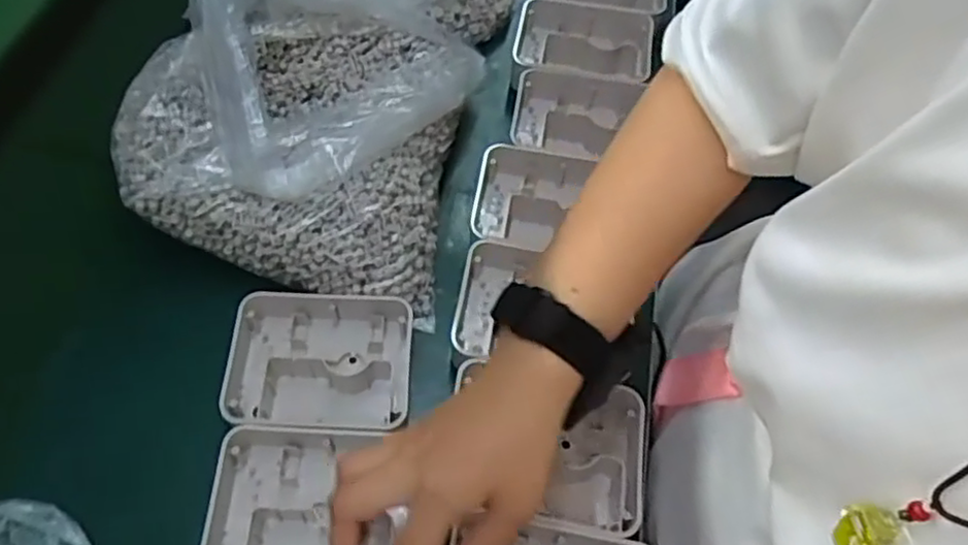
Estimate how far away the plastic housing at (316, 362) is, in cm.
50.8
